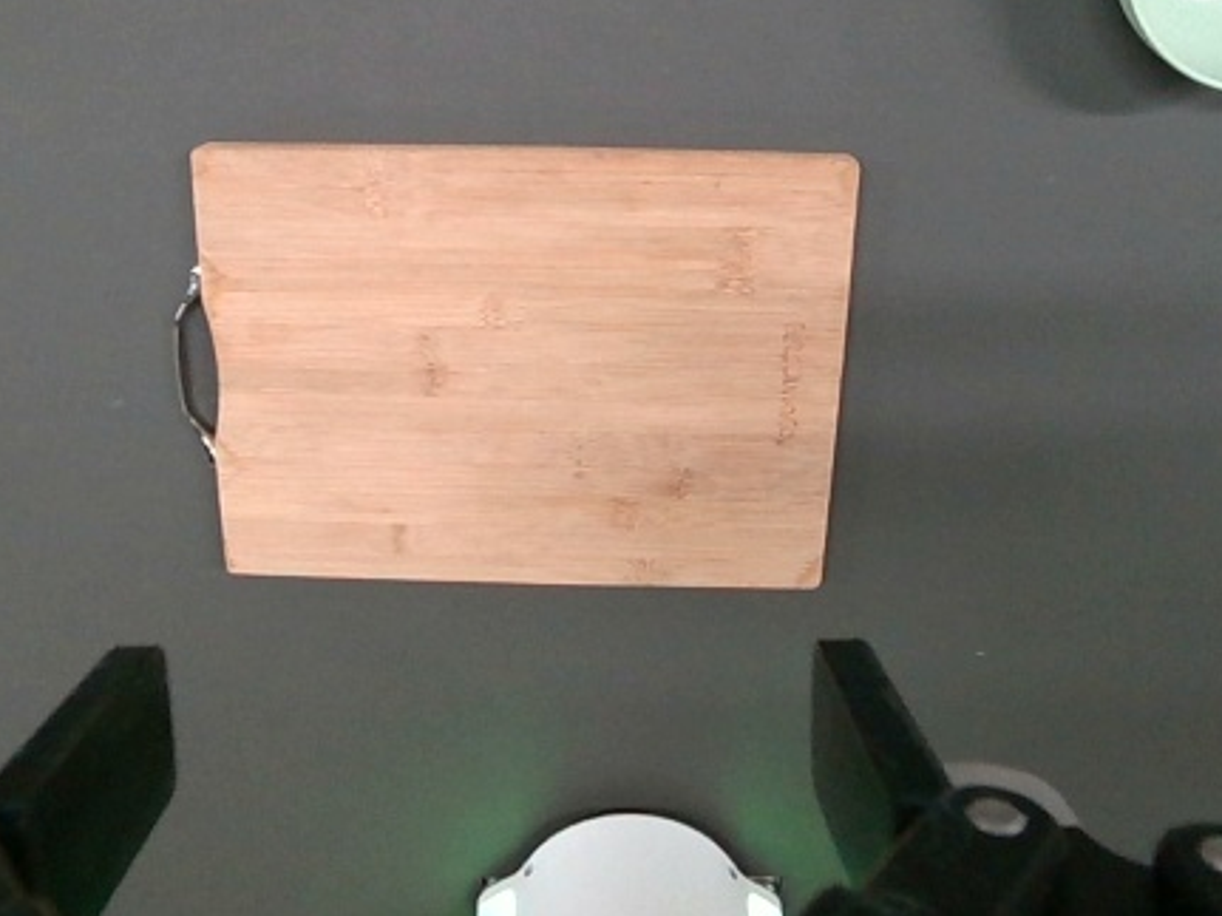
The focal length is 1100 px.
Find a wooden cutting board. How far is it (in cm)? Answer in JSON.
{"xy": [508, 364], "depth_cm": 57.0}
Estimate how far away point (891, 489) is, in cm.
59.9
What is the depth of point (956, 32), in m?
0.533
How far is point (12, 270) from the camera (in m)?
0.576
